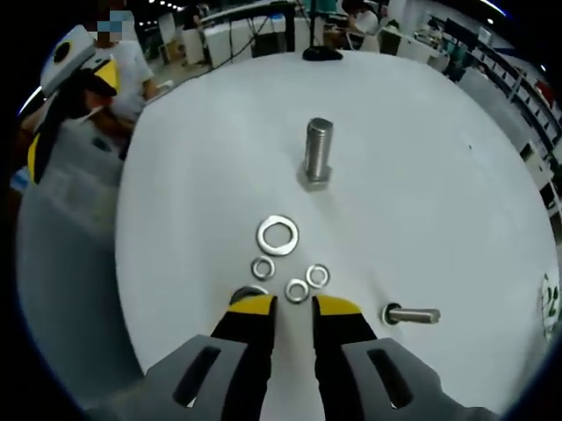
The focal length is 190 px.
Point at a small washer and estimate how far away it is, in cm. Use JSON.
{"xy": [295, 282], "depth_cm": 13.5}
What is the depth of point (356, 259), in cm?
14.0
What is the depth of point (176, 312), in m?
0.12
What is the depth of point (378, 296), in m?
0.13
